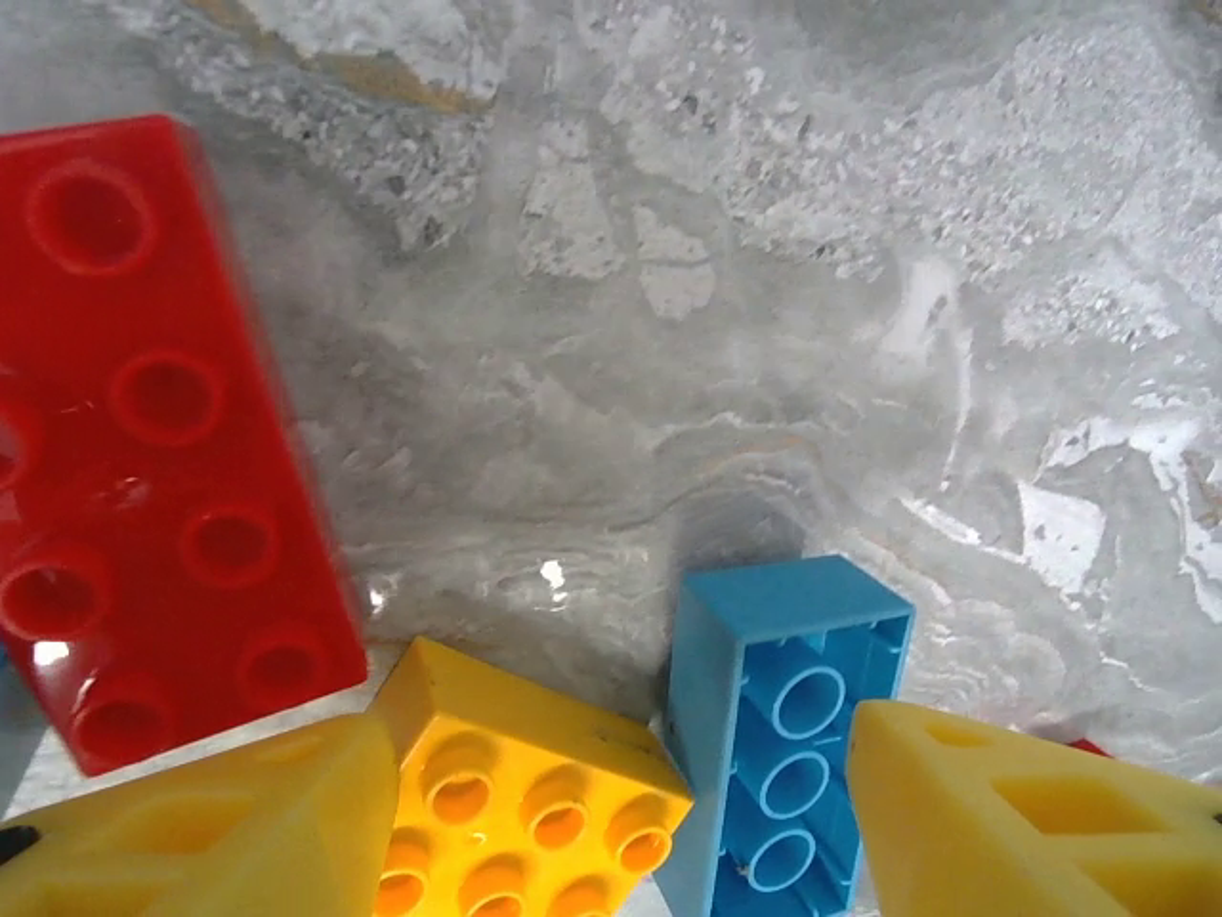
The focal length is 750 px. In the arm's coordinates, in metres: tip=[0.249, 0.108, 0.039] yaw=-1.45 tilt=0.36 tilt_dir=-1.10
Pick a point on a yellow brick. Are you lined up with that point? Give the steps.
Yellow brick: at (535, 803)
Going straight down, the gripper lands at: (558, 627)
Gap right in the picture ≈ -0.010 m
Gap up in the picture ≈ -0.016 m
Picture right, in the arm's axes = (cos(yaw), sin(yaw)) = (cos(-1.45), sin(-1.45)) = (0.121, -0.993)
Picture up, in the arm's axes = (-sin(yaw), cos(yaw)) = (0.993, 0.121)
Move = gap right × picture right + gap up × picture up = -0.010 × (0.121, -0.993) + (-0.016) × (0.993, 0.121) = (-0.017, 0.008) m
Goal = tip + move = (0.249, 0.108) + (-0.017, 0.008) = (0.232, 0.116) m
Length of the move = √((-0.017)² + 0.008²) = 0.019 m
Lined up (within 0.02 m)? 0.019 < 0.02, so yes
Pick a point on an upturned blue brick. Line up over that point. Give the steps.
Upturned blue brick: at (781, 746)
Going straight down, the gripper lands at: (558, 627)
Gap right in the picture ≈ 0.028 m
Gap up in the picture ≈ -0.015 m
Picture right, in the arm's axes = (cos(yaw), sin(yaw)) = (cos(-1.45), sin(-1.45)) = (0.121, -0.993)
Picture up, in the arm's axes = (-sin(yaw), cos(yaw)) = (0.993, 0.121)
Move = gap right × picture right + gap up × picture up = 0.028 × (0.121, -0.993) + (-0.015) × (0.993, 0.121) = (-0.012, -0.030) m
Goal = tip + move = (0.249, 0.108) + (-0.012, -0.030) = (0.237, 0.078) m
Length of the move = √((-0.012)² + (-0.030)²) = 0.032 m
Lined up already (within 0.02 m)? 0.032 ≥ 0.02, so no
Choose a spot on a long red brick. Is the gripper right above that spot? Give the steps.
Long red brick: at (161, 440)
Going straight down, the gripper lands at: (558, 627)
Gap right in the picture ≈ -0.044 m
Gap up in the picture ≈ 0.043 m
Picture right, in the arm's axes = (cos(yaw), sin(yaw)) = (cos(-1.45), sin(-1.45)) = (0.121, -0.993)
Picture up, in the arm's axes = (-sin(yaw), cos(yaw)) = (0.993, 0.121)
Move = gap right × picture right + gap up × picture up = -0.044 × (0.121, -0.993) + 0.043 × (0.993, 0.121) = (0.037, 0.049) m
Goal = tip + move = (0.249, 0.108) + (0.037, 0.049) = (0.286, 0.157) m
Length of the move = √(0.037² + 0.049²) = 0.061 m
Lined up (within 0.02 m)? 0.061 ≥ 0.02, so no
